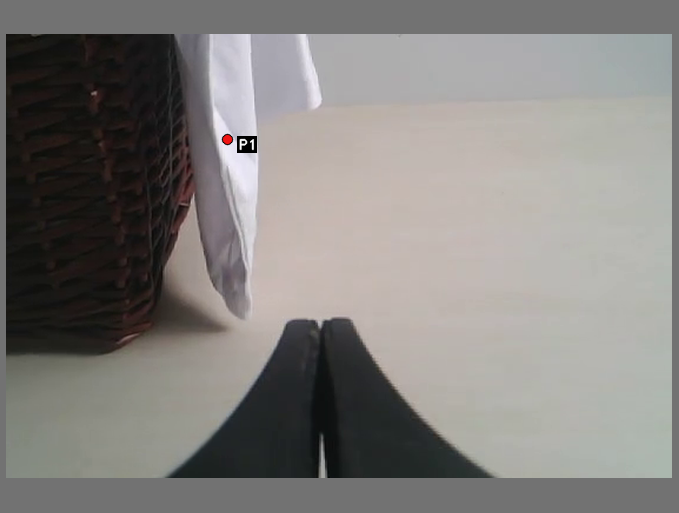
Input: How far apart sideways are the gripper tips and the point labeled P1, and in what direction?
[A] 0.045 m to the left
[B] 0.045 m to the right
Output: A
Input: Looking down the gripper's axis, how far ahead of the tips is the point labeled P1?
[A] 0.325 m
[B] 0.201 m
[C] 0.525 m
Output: B
